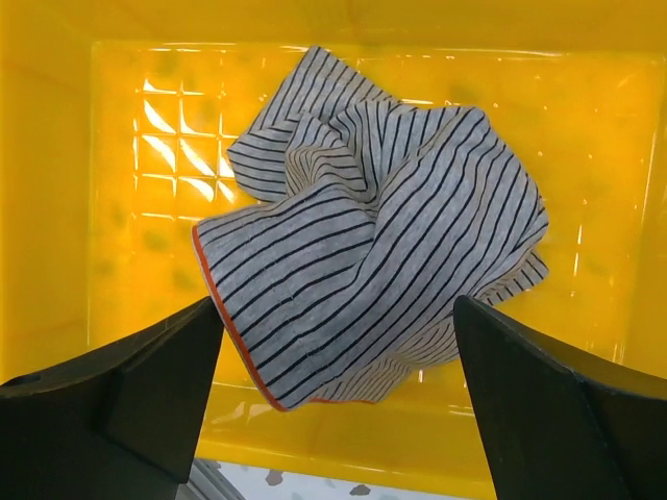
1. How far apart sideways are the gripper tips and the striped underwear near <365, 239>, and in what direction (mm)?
10 millimeters right
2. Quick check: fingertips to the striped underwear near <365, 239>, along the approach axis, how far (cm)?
approx. 2.4 centimeters
